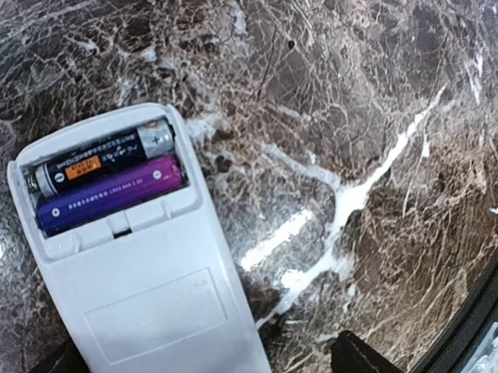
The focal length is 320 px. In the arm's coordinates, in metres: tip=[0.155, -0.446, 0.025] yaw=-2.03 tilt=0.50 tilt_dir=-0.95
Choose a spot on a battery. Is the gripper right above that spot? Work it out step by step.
Battery: pixel (124, 150)
Where the gripper would land: (211, 354)
Offset right in the picture ≈ -0.025 m
Offset up in the picture ≈ 0.065 m
Picture right, in the arm's axes = (cos(yaw), sin(yaw)) = (cos(-2.03), sin(-2.03)) = (-0.443, -0.896)
Picture up, in the arm's axes = (-sin(yaw), cos(yaw)) = (0.896, -0.443)
Move = offset right × picture right + offset up × picture up = -0.025 × (-0.443, -0.896) + 0.065 × (0.896, -0.443) = (0.069, -0.006) m
New position = tip + move = (0.155, -0.446) + (0.069, -0.006) = (0.224, -0.452) m
Length of the move = √(0.069² + (-0.006)²) = 0.069 m
Lined up (within 0.02 m)? 0.069 ≥ 0.02, so no
